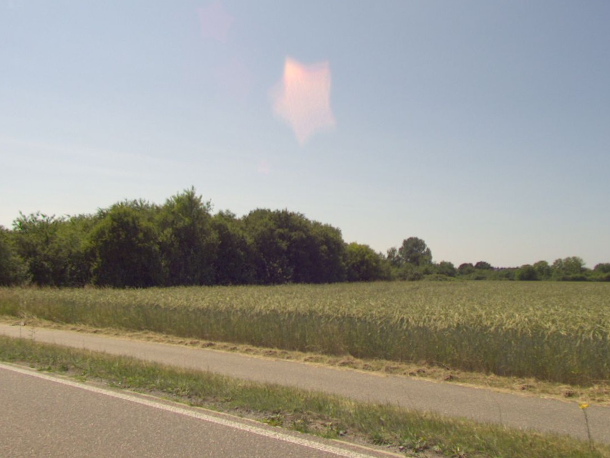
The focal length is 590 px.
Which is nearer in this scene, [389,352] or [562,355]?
[562,355]

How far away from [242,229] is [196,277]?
8.48 metres

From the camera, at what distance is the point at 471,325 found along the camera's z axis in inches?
460

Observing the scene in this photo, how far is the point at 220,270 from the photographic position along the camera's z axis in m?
47.6

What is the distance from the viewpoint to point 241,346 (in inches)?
594

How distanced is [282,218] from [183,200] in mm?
11619

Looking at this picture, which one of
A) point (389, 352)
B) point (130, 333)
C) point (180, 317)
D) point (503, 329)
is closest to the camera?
point (503, 329)

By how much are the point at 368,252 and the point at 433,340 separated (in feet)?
177

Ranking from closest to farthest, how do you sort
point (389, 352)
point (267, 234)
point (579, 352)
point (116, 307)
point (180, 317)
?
point (579, 352) → point (389, 352) → point (180, 317) → point (116, 307) → point (267, 234)

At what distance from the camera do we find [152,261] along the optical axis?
41435 millimetres

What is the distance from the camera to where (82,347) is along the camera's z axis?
48.3 feet

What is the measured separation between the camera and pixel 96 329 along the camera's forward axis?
1997 centimetres

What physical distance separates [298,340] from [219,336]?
270 centimetres

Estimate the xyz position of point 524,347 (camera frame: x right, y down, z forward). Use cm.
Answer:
(409, 216, 1102)

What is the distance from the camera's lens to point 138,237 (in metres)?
41.8

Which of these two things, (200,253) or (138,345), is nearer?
(138,345)

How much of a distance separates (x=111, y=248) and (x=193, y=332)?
84.8ft

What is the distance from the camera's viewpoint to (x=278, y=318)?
1512 centimetres

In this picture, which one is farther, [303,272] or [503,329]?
[303,272]

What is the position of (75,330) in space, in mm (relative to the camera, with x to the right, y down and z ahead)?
(-7490, 3230, 18878)

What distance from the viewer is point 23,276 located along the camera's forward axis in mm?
35628

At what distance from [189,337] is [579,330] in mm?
10422

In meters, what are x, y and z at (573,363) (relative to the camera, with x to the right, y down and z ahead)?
(4.85, 2.38, 10.68)
